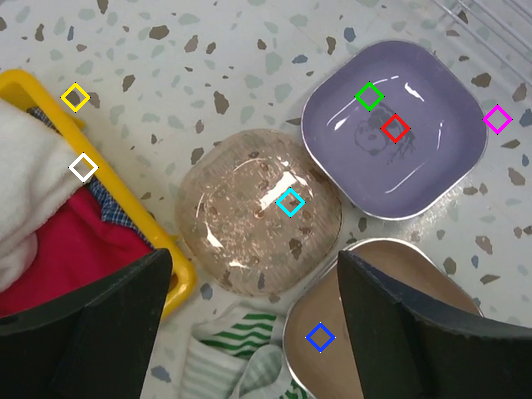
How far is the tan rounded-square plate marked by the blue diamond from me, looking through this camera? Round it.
28 centimetres
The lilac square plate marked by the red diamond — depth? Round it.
32 centimetres
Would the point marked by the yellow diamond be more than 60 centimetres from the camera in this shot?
no
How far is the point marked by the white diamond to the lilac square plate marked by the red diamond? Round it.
29 centimetres
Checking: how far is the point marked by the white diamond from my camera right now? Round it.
27 centimetres
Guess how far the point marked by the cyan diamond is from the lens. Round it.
32 centimetres
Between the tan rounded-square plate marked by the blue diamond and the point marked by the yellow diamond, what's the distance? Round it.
34 centimetres
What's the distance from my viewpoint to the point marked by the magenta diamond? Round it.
32 centimetres
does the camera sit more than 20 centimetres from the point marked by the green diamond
yes
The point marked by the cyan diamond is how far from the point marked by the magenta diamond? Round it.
22 centimetres
